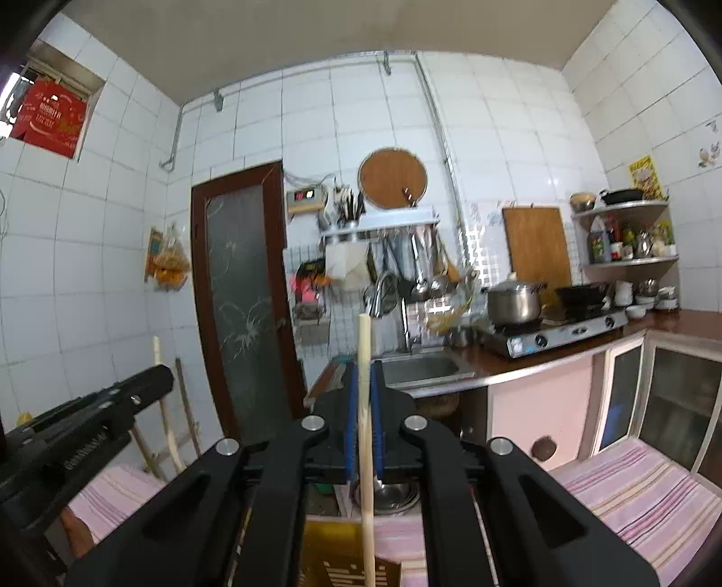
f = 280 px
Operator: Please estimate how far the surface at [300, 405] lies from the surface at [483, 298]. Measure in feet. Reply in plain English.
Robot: The actual distance between the surface at [300, 405] and the surface at [483, 298] is close to 3.8 feet.
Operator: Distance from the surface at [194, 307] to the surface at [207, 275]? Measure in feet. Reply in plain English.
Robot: The segment joining the surface at [207, 275] and the surface at [194, 307] has a length of 0.7 feet.
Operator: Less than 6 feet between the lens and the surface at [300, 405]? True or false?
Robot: true
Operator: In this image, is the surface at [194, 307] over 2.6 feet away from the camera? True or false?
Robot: true
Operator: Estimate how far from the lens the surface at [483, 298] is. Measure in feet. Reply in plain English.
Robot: Measured from the camera, the surface at [483, 298] is 4.4 feet away.
